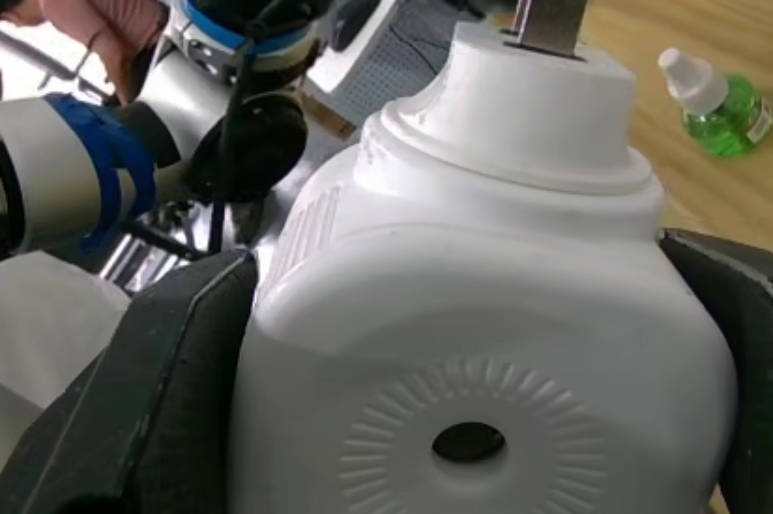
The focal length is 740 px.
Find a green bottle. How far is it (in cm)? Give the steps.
Location: (727, 114)
Opposite edges: (663, 53), (756, 145)
Span in the image = √((756 − 663)² + (145 − 53)²) = 131 px
Physical span ≈ 7.6 cm
Depth = focal length × physical span ÷ span in the image = 740 × 7.6 ÷ 131 = 42.9 cm
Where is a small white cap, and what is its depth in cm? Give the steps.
Location: (699, 86)
Opposite edges: (661, 54), (719, 105)
Span in the image = √((719 − 661)² + (105 − 54)²) = 77 px
Physical span ≈ 4.3 cm
Depth = focal length × physical span ÷ span in the image = 740 × 4.3 ÷ 77 = 41.3 cm
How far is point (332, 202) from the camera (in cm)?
8.7
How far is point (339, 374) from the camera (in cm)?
7.6
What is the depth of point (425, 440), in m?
0.080
